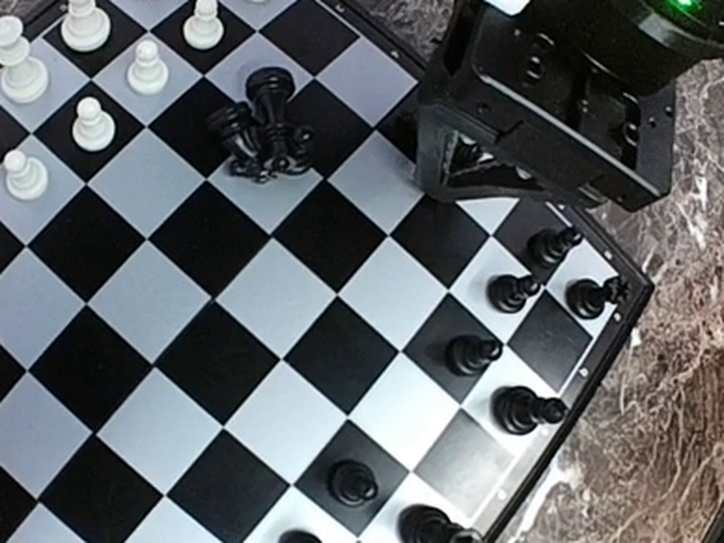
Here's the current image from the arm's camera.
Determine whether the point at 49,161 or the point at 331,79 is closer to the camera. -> the point at 49,161
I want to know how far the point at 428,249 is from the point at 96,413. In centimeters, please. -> 13.8 cm
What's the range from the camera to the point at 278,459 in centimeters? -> 21.5 cm
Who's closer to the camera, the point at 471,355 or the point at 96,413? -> the point at 96,413
